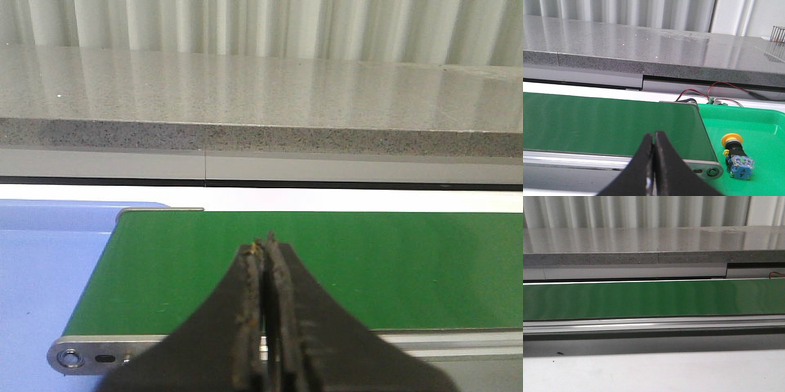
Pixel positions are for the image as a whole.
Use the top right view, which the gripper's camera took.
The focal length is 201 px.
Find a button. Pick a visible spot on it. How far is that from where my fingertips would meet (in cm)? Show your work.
Where the fingertips would meet: at (658, 148), depth ~ 11.7 cm
Button: at (737, 156), depth ~ 32.6 cm
Forward = object depth - fingertip depth = 32.6 - 11.7 = 20.9 cm
Right of the fingertips ~ 13.2 cm
Down from the fingertips ~ 7.0 cm
Total distance = sqrt(forward**2 + right**2 + down**2) = sqrt(20.9**2 + 13.2**2 + 7.0**2) = 25.7 cm
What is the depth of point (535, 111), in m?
0.327
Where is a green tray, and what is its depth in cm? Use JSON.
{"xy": [764, 122], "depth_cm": 46.8}
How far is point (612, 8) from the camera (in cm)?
105.4
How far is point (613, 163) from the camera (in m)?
0.257
